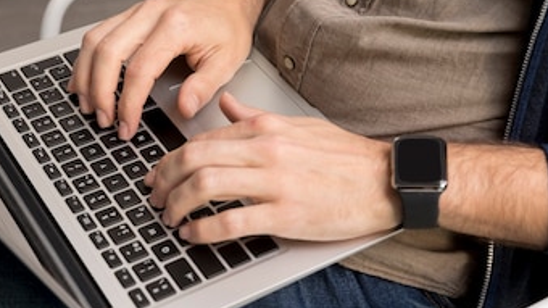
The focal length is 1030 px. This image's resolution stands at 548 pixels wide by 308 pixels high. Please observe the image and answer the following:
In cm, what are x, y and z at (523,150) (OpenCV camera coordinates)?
(21, 0, 88)

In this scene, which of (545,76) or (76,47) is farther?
(76,47)

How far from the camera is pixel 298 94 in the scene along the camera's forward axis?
1033 millimetres

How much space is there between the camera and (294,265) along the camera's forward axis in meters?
0.85

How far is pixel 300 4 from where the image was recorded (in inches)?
40.4

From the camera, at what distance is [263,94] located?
104 centimetres

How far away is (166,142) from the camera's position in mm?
972

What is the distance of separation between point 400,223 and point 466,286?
14 cm

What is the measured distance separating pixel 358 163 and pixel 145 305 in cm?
21

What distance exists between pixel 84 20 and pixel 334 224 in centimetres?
153

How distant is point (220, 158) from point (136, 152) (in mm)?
139

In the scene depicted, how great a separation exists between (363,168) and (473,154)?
0.09m

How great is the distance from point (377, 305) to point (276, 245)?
139 mm

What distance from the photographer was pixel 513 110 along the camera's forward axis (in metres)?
0.91

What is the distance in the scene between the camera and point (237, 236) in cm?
83

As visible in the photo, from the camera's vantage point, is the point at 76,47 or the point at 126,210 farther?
the point at 76,47

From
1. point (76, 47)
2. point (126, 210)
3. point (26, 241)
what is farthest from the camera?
point (76, 47)

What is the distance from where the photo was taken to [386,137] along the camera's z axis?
980 millimetres

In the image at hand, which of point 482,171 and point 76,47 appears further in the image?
point 76,47

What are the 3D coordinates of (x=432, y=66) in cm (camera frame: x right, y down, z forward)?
(15, -8, 95)

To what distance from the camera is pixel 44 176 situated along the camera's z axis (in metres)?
0.94

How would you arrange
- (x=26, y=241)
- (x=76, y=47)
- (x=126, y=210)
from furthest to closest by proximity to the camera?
1. (x=76, y=47)
2. (x=126, y=210)
3. (x=26, y=241)

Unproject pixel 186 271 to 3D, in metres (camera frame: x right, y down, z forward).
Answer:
(-0.07, 0.10, 0.84)
